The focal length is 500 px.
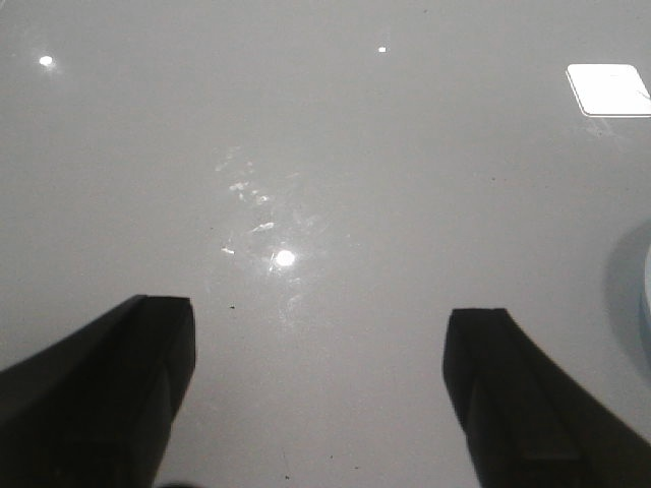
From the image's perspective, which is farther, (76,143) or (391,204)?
(76,143)

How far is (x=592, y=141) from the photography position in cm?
43.9

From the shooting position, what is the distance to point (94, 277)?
14.19 inches

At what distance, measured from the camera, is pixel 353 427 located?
30.5 centimetres

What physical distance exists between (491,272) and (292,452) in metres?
0.185

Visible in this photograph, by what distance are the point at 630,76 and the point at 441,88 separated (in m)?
0.185

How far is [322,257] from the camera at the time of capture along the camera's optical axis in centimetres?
37.1

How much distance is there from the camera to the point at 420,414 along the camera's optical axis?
0.309 m

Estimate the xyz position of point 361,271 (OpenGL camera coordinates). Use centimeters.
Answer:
(2.6, -3.7, -36.5)

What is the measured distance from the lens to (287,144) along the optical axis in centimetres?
43.4

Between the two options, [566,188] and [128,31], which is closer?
[566,188]

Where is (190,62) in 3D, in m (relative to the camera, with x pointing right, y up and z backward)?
(-0.134, 0.157, -0.495)

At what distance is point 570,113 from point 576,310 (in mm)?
201

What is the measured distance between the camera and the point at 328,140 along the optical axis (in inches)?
17.23

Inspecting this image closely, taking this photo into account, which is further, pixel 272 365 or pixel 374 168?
pixel 374 168

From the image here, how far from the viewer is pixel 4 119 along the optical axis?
0.448m

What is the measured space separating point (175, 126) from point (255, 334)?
213mm

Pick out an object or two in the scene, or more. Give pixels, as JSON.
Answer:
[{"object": "plate", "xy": [645, 295]}]
